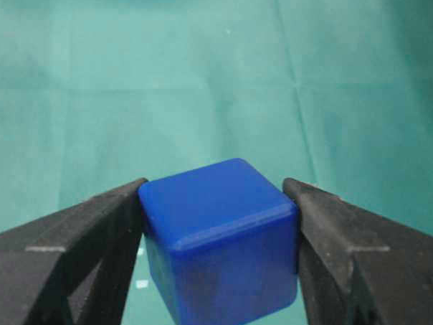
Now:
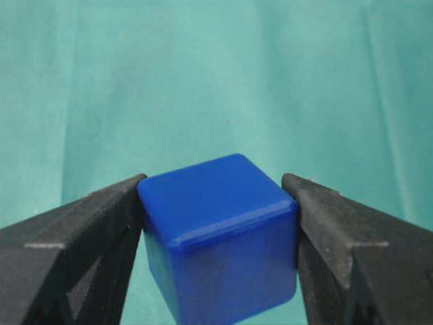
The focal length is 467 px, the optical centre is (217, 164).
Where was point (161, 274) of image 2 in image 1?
moved
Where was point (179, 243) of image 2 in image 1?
moved
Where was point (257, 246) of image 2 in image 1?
moved
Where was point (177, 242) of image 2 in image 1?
moved
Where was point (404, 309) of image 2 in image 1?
on the gripper
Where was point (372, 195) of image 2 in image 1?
hidden
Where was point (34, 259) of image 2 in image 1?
on the gripper
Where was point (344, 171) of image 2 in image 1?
hidden
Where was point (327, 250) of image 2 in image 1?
on the gripper
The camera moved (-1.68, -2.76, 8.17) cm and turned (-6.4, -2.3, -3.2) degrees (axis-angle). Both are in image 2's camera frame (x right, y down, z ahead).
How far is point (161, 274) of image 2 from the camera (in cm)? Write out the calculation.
In image 1: it moved, so can't triangulate
Depth ≈ 13.2 cm
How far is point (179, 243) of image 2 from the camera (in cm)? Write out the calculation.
In image 1: it moved, so can't triangulate
Depth ≈ 11.4 cm
